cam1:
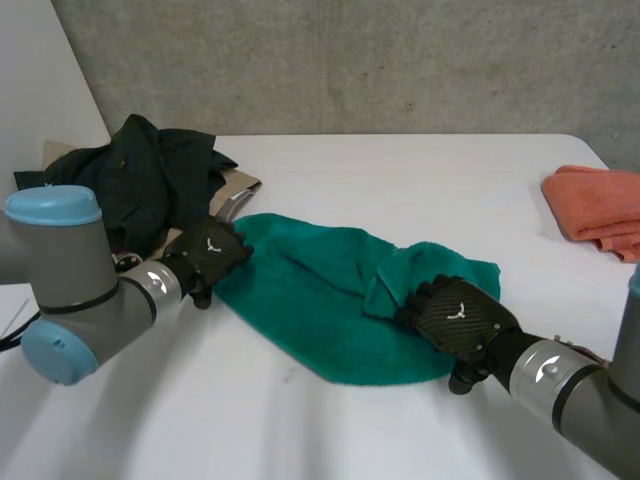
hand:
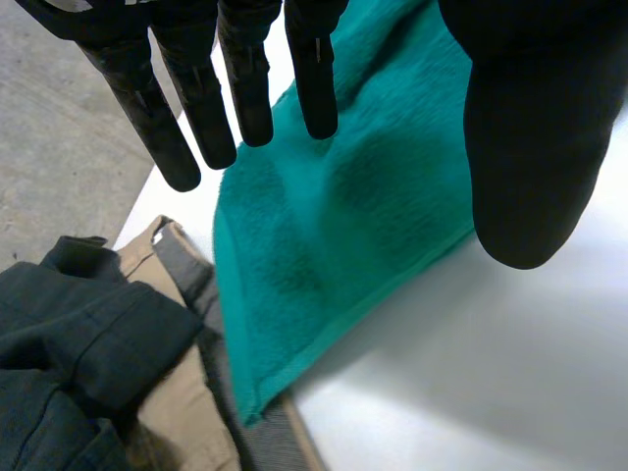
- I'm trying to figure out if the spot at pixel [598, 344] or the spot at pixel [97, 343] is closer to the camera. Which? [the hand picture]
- The spot at pixel [598, 344].
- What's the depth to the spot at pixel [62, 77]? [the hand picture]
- 52.7 centimeters.
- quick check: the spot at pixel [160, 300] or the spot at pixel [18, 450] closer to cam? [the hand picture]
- The spot at pixel [18, 450].
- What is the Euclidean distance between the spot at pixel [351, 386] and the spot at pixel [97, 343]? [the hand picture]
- 12.3 centimeters.
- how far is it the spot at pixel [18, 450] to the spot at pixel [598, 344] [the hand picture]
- 19.0 centimeters.
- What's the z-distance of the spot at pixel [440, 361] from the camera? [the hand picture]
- 14.0 centimeters.
